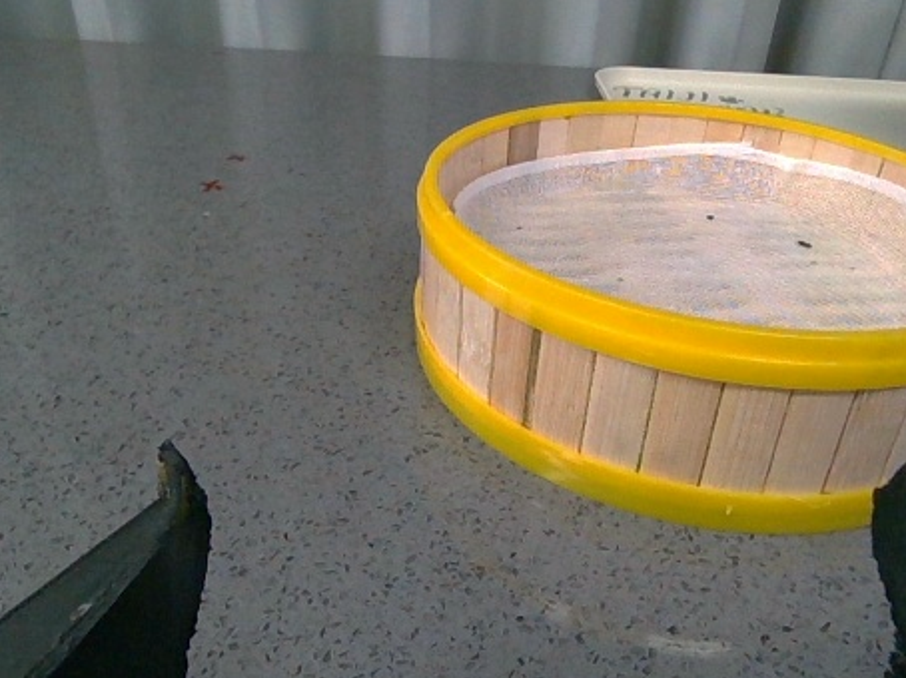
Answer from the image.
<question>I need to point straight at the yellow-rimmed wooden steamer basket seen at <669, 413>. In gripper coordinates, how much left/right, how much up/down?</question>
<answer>Right by 4.8 cm, down by 5.5 cm.</answer>
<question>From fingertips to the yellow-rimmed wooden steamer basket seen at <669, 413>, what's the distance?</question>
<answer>Around 12.5 cm.</answer>
